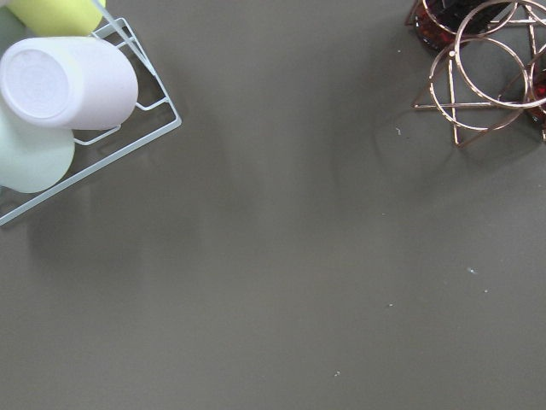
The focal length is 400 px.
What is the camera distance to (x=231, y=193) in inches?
16.17

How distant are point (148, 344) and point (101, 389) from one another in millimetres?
63

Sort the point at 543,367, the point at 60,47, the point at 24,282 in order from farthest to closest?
1. the point at 24,282
2. the point at 543,367
3. the point at 60,47

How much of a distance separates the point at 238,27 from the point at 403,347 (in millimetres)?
372

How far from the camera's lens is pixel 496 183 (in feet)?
1.312

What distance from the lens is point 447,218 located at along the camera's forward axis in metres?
0.398

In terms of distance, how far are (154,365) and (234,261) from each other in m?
0.129

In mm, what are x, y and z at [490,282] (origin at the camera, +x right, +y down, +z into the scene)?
(213, 73, 389)

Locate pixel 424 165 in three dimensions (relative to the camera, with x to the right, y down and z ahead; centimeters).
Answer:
(15.4, -4.3, 40.5)

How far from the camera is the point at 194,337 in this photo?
0.397 meters

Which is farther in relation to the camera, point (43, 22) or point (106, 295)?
point (106, 295)

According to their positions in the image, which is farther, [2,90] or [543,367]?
[543,367]

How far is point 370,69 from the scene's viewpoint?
418mm

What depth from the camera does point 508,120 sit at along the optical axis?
344 millimetres

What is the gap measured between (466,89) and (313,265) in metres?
0.242

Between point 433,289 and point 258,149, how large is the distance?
0.224 metres

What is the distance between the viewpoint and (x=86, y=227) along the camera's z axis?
0.414m

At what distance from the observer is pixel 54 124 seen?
27.2cm

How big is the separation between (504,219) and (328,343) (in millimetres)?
215

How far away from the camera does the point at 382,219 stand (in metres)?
0.400

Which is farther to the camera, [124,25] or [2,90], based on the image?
[124,25]

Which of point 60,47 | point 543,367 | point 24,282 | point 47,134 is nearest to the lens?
point 60,47

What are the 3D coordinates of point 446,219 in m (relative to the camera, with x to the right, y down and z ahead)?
(0.174, 0.012, 0.398)
